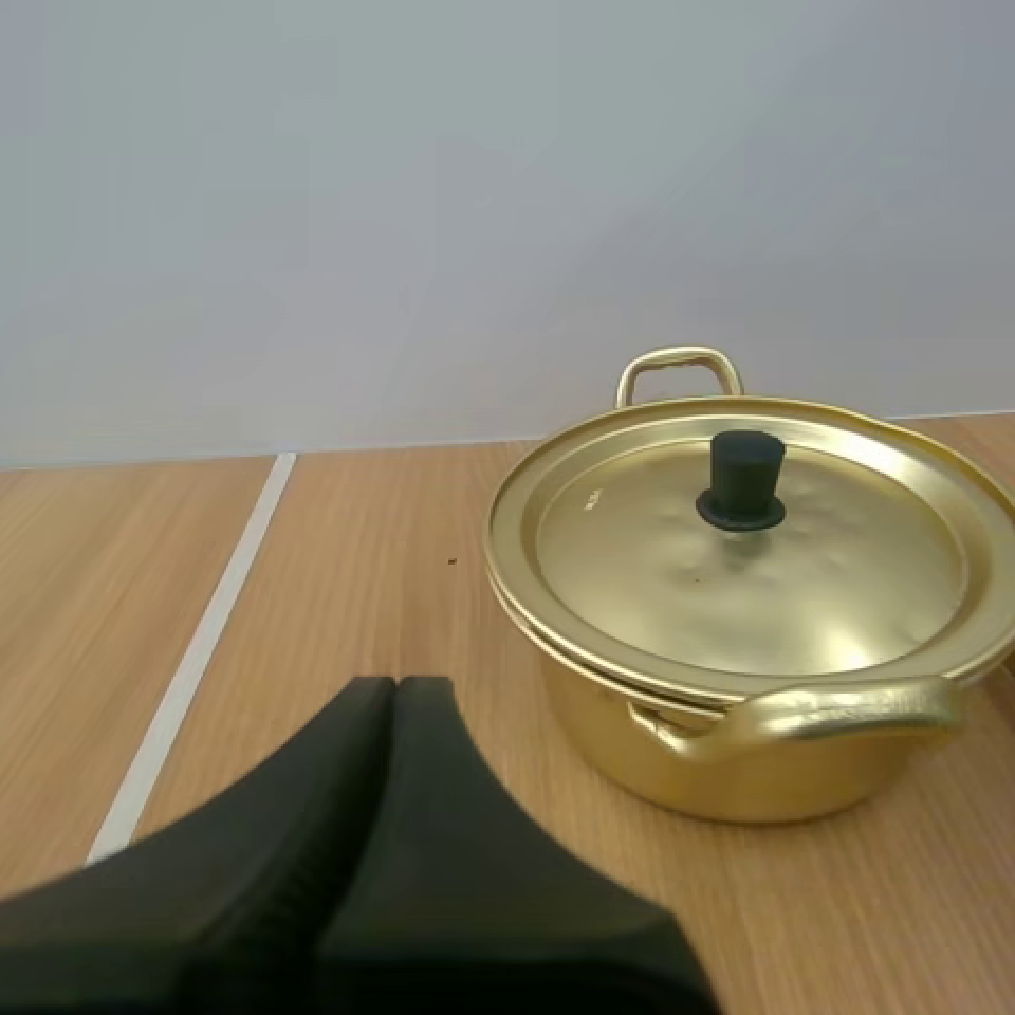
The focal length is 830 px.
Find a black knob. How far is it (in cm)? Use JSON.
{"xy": [743, 478], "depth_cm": 25.0}
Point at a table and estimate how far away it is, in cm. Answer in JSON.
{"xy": [7, 616], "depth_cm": 37.5}
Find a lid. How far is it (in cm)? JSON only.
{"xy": [832, 574], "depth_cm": 23.8}
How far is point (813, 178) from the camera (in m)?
0.395
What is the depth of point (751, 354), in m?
0.450
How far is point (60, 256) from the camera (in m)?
0.428
